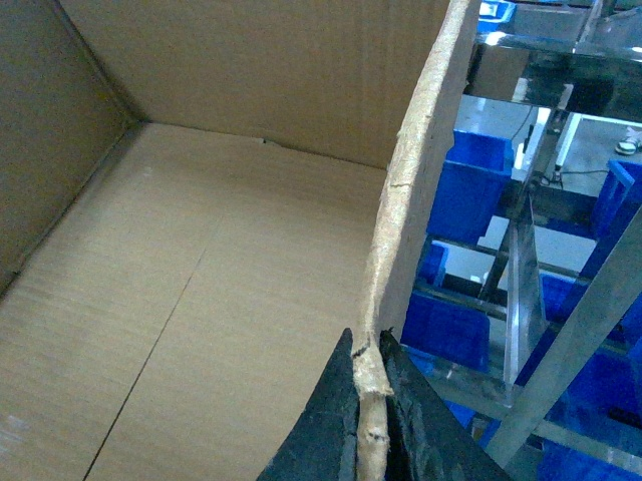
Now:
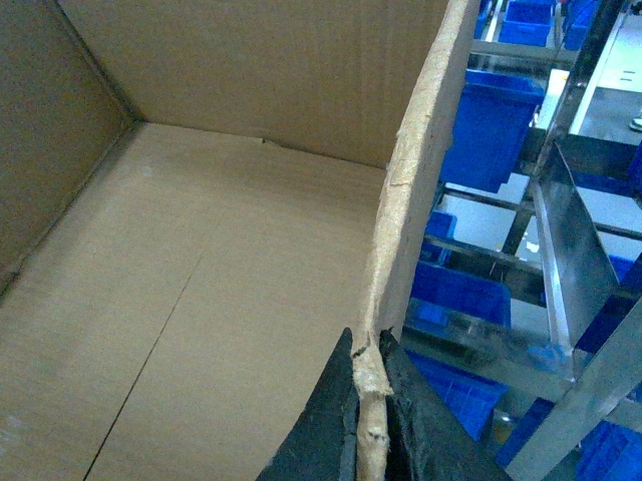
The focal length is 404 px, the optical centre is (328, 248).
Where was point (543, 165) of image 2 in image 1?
[519, 212]
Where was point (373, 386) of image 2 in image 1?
on the gripper
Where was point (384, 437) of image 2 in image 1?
on the gripper
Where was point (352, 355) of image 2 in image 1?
on the gripper
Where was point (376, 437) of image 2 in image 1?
on the gripper
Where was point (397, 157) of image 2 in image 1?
on the gripper
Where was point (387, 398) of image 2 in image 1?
on the gripper
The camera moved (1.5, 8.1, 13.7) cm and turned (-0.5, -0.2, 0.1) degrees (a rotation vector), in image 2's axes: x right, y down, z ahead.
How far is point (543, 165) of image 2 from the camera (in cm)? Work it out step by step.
Match in image 1: (519, 212)
Lens distortion: small
Without the rotation = (519, 212) rotated by (0.5, 0.2, -0.1) degrees = (521, 208)
Disparity in y = 208 - 165 = 43 px
Pixels from centre = 208 - 248 = -40 px
Depth = (focal length * move down - pixels from centre * move ahead) / disparity = (404 * 8.1 - (-40) * 13.7) / 43 = (3272.4 - (-548)) / 43 = 3820.4 / 43 = 88.8 cm
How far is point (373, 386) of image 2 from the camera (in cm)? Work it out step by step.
Match in image 1: it moves with the camera, so can't triangulate
Estimated depth ≈ 7.5 cm
